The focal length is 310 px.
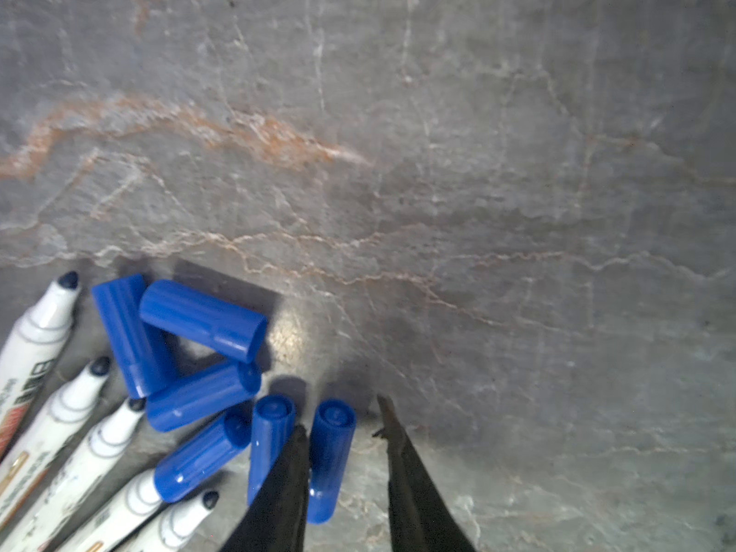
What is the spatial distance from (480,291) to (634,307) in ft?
0.135

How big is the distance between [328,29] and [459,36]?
32 millimetres

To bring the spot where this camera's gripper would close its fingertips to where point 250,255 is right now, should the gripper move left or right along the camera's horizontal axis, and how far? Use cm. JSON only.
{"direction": "left", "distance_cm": 2.8}

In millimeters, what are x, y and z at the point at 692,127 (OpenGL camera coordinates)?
(78, 34, -79)

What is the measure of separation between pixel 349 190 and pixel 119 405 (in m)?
0.111

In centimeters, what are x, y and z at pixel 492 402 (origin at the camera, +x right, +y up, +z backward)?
(3.8, -3.7, -10.0)

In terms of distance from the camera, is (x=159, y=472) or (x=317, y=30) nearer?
(x=317, y=30)

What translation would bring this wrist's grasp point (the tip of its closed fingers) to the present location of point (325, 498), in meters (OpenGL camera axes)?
(-0.006, -0.017, -0.002)

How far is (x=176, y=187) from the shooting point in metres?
0.087

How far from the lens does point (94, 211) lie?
90 mm

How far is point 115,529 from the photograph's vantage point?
4.16 inches

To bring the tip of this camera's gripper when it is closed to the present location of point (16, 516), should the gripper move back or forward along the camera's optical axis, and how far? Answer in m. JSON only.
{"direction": "forward", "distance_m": 0.021}

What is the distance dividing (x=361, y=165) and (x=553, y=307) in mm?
66

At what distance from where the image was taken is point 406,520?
68 mm

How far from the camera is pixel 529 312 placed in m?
0.092

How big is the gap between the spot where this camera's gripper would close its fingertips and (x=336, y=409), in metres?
0.009

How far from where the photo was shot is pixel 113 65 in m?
0.080

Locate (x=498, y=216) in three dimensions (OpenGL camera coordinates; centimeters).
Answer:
(3.5, 1.5, -8.6)

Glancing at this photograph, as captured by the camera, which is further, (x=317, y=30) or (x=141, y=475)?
(x=141, y=475)

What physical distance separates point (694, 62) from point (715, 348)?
0.071 m

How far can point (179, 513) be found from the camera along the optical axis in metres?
0.107

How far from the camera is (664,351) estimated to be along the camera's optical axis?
3.69 inches

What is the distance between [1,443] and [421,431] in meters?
0.151

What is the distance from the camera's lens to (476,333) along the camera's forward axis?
3.73 inches

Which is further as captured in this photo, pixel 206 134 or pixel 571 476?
pixel 571 476
